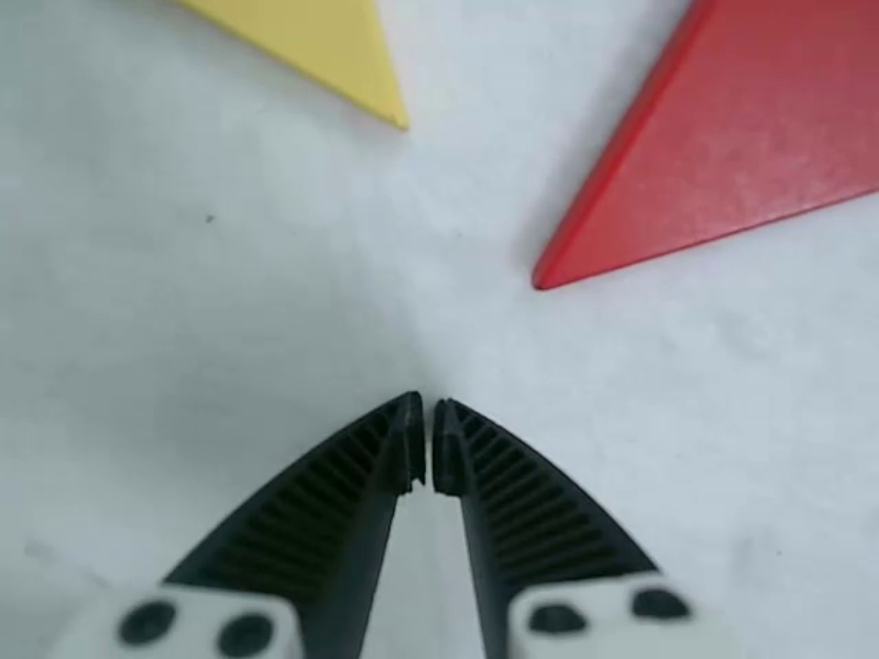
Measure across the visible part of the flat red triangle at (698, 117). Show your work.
Physical span ≈ 3.3 cm
Edges: (673, 34), (733, 232)
Span in pixels = √((733 − 673)² + (232 − 34)²) = 207 px
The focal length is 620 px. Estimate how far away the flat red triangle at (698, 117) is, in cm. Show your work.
Depth = focal length × physical span / span in pixels = 620 × 3.3 / 207 = 9.9 cm
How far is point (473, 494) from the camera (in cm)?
9.9
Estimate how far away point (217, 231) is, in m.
0.11
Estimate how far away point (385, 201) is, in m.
0.11
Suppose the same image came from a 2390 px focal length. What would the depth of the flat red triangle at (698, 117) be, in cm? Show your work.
Depth = focal length × physical span / span in pixels = 2390 × 3.3 / 207 = 38.1 cm
